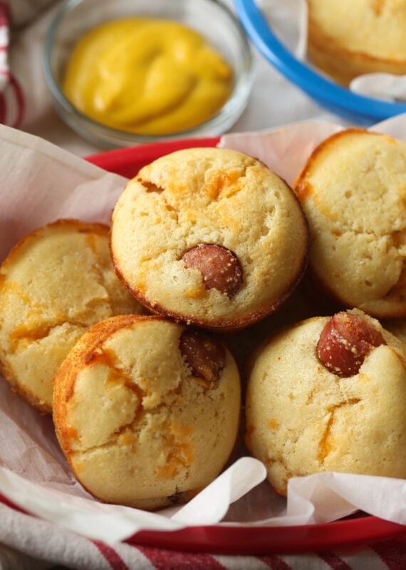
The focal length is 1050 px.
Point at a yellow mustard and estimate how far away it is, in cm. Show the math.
Position in the image: (147, 76)
Opposite edges: (67, 69), (232, 83)
Apparent size = √((232 − 67)² + (83 − 69)²) = 166 px
Physical size ≈ 8.4 cm
Depth = focal length × physical size / apparent size = 1050 × 8.4 / 166 = 53.1 cm
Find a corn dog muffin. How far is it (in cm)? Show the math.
Position in the image: (209, 238)
Opposite edges: (113, 215), (305, 261)
Apparent size = √((305 − 113)² + (261 − 215)²) = 197 px
Physical size ≈ 6.4 cm
Depth = focal length × physical size / apparent size = 1050 × 6.4 / 197 = 34.1 cm
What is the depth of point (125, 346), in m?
0.332
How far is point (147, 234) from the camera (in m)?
0.344
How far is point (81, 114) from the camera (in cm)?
50.7
